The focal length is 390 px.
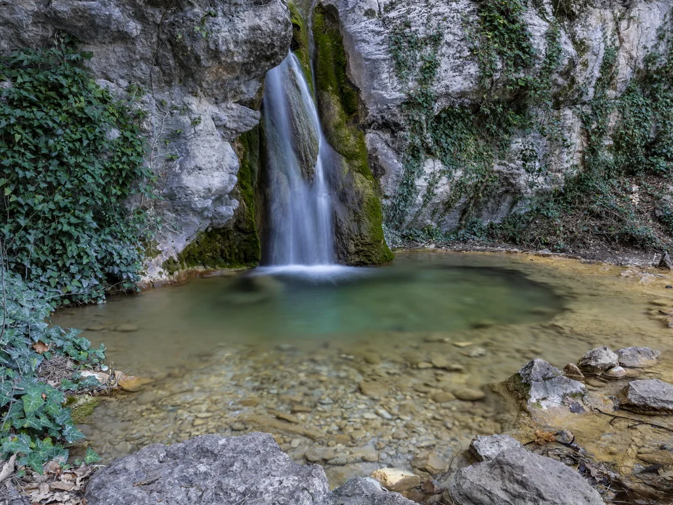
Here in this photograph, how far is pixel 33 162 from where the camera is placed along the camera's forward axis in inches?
191

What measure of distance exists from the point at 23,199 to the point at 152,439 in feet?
12.8

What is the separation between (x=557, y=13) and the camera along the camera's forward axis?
36.6ft

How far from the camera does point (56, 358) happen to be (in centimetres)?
318

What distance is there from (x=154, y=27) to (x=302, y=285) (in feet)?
15.9

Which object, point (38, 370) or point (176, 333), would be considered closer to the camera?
point (38, 370)

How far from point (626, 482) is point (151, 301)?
217 inches

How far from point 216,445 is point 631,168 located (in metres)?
15.0

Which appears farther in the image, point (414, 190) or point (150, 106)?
point (414, 190)

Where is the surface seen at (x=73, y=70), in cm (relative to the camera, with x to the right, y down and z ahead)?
(-350, -243, 520)

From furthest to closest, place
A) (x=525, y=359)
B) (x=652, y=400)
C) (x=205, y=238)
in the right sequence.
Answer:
(x=205, y=238)
(x=525, y=359)
(x=652, y=400)

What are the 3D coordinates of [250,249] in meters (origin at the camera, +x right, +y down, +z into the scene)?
(-1.83, -0.05, 8.27)

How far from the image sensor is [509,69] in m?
10.4

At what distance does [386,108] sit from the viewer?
10156mm

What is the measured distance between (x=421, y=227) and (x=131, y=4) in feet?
28.2

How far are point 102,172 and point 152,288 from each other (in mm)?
1961

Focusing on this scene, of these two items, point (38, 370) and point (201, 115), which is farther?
point (201, 115)

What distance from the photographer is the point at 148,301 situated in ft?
18.3

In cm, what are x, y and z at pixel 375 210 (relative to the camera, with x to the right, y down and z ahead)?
(92, -100, 916)

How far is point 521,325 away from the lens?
468 centimetres

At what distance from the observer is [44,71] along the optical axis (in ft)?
16.5

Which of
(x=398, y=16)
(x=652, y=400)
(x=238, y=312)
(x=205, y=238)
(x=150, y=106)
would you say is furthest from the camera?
(x=398, y=16)

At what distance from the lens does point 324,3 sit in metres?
10.8
